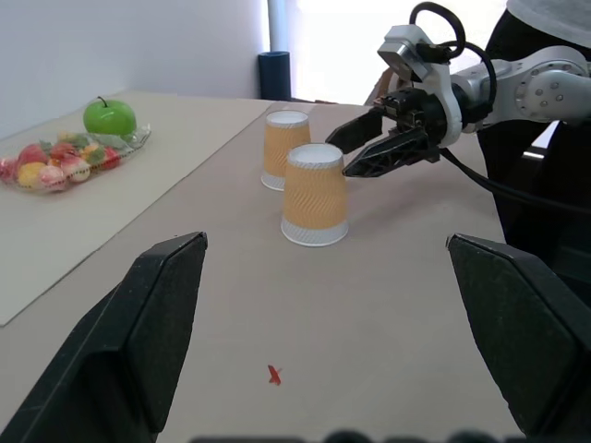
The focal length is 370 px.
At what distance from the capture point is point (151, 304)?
67 millimetres

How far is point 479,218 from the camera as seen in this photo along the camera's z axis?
1.267 feet

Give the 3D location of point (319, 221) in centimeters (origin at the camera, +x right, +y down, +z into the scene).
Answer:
(2.3, -0.1, 35.5)

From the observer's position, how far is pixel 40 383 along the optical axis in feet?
0.180

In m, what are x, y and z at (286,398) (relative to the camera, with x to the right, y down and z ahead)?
(-0.006, 0.112, 0.229)

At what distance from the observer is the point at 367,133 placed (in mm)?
410

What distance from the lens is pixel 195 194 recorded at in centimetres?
44.5

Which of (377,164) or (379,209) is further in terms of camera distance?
(379,209)

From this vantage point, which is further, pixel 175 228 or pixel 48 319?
pixel 175 228

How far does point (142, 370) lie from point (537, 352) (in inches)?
2.82

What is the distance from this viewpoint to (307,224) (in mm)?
356

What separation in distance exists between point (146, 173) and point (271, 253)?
0.831ft

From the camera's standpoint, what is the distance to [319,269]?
330 millimetres

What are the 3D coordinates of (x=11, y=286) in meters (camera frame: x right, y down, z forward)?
(-0.249, 0.056, 0.313)

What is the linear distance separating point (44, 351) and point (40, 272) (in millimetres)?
99

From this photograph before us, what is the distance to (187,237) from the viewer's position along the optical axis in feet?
0.301

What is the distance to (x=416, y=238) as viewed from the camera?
36.4cm

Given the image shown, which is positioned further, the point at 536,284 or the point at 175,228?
the point at 175,228

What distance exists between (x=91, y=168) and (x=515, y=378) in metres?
0.541

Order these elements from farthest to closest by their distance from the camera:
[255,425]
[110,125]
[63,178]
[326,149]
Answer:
1. [110,125]
2. [63,178]
3. [326,149]
4. [255,425]

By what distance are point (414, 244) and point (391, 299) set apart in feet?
0.265

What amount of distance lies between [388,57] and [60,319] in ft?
1.154

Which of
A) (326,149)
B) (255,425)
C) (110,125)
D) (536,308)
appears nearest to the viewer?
(536,308)
